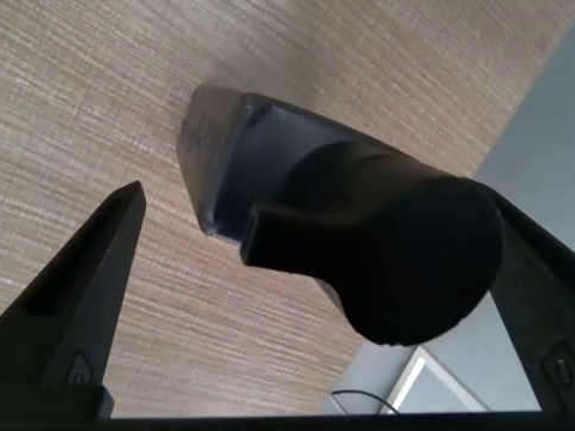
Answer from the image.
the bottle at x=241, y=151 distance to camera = 3.4 inches
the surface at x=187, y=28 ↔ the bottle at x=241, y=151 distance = 4.0 inches
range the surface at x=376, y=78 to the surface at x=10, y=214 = 7.0 inches
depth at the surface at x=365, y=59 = 7.4 inches
